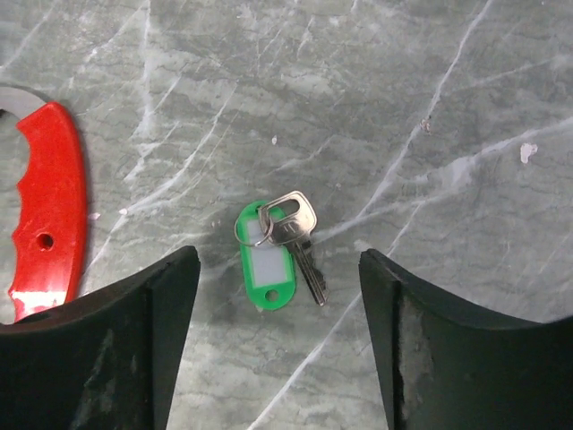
Prompt: How far from the camera would you say the spot at pixel x=204, y=260 is?
Response: Maybe 15.9 cm.

Prompt: How far into the scene is the spot at pixel x=555, y=76, counting from the camera?
Response: Looks like 15.7 cm.

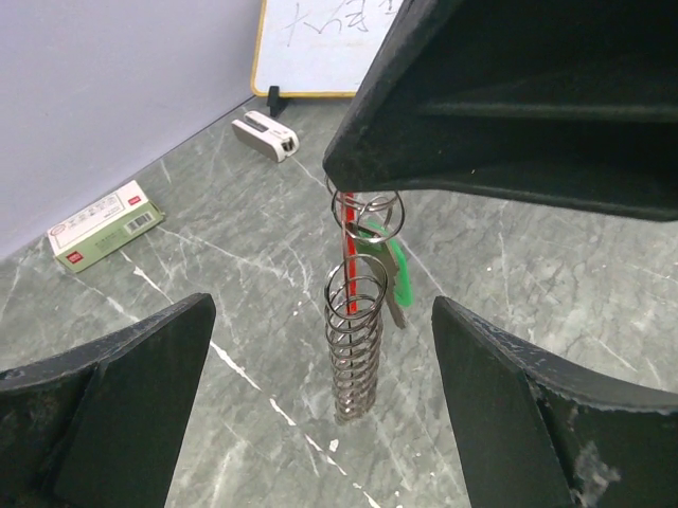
Prompt: How far from the camera would you say the spot at pixel x=617, y=215 is?
Response: Maybe 7.8 cm.

Prompt: How far into the scene is the spot at pixel x=292, y=479, counting from the camera?
Response: Looks like 28.8 cm.

